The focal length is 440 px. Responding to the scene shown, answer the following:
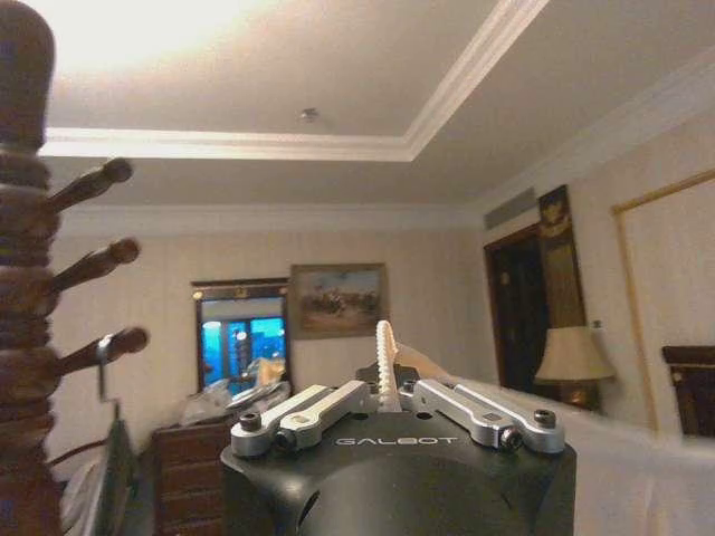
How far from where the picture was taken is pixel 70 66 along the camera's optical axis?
1934mm

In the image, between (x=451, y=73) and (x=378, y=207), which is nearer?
(x=451, y=73)

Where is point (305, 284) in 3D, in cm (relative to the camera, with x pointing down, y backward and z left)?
(8.8, -368.5, 44.8)

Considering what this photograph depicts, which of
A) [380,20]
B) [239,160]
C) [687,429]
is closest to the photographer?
[380,20]

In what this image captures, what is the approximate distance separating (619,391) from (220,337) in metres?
2.76

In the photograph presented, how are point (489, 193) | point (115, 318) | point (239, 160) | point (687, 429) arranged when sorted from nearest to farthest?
point (687, 429), point (239, 160), point (115, 318), point (489, 193)

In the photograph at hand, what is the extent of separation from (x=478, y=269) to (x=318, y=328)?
1.59 m

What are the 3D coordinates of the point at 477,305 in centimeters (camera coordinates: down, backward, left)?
(29.1, -403.1, -108.3)

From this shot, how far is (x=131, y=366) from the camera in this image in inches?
129.16

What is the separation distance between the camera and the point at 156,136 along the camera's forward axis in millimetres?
2568

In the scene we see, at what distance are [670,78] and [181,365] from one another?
357.7 centimetres

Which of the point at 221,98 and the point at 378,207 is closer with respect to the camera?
the point at 221,98

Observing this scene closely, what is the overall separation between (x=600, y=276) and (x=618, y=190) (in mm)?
531

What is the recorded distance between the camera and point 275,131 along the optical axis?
8.736 ft

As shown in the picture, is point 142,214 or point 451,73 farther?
point 142,214

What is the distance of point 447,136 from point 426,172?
0.58 m

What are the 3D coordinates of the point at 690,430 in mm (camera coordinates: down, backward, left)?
(759, -2109, -1603)

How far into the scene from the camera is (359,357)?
3.69 metres

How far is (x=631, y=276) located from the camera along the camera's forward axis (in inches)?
97.99

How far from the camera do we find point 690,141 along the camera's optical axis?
2.13m

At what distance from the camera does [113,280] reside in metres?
3.33

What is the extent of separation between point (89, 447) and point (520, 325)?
11.500 ft

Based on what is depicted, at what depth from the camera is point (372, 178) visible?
3290 millimetres
